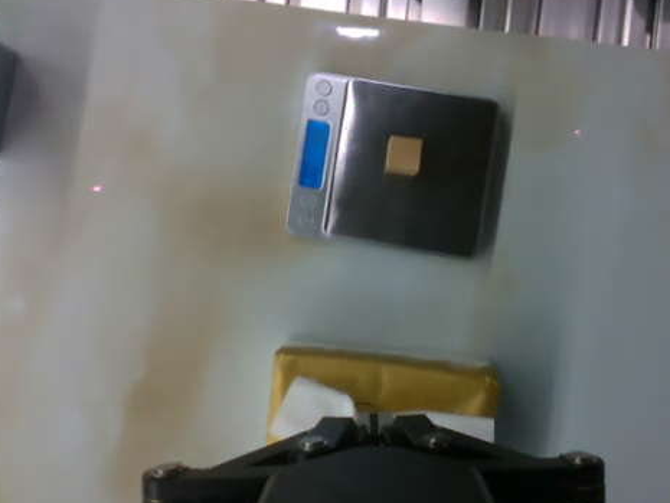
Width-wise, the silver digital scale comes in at 0.124 m.
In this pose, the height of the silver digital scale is 0.029 m.
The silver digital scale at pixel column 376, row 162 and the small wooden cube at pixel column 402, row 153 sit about 0.020 m from each other.
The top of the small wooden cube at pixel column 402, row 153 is 0.031 m above the table.
